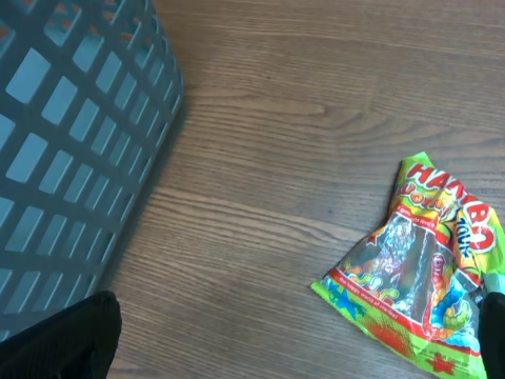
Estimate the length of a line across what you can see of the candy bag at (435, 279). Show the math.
Physical size ≈ 13.5 cm
Endpoints: (387, 345), (489, 207)
Size in the image = √((489 - 387)² + (345 - 207)²) = 172 px
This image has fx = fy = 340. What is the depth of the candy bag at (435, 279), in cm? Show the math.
Distance = focal length × physical size / size in the image = 340 × 13.5 / 172 = 26.7 cm
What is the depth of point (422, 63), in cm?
36.8
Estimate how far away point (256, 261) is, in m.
0.319
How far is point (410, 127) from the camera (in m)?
0.346
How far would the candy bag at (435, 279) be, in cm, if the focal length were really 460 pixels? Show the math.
Distance = focal length × physical size / size in the image = 460 × 13.5 / 172 = 36.1 cm
